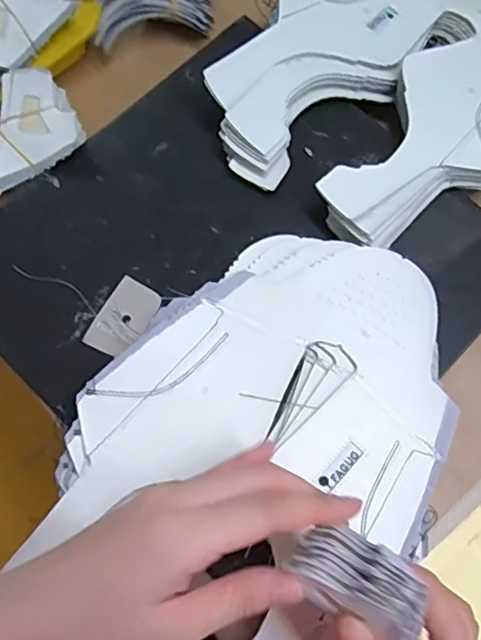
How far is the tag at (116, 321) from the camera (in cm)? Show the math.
Opposite edges: (145, 285), (100, 352)
Actual size ~ 5.3 cm
Apparent size = sqrt((145 - 100)**2 + (352 - 285)**2) = 81 px
Focal length ~ 570 px
Distance from the camera = focal length * actual size / apparent size = 570 * 5.3 / 81 = 37.3 cm
